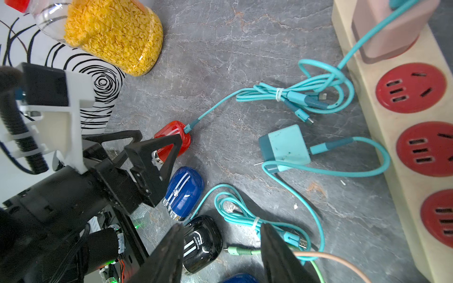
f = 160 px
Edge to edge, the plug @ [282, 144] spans 44 mm.
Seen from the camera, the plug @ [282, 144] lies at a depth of 170 mm.
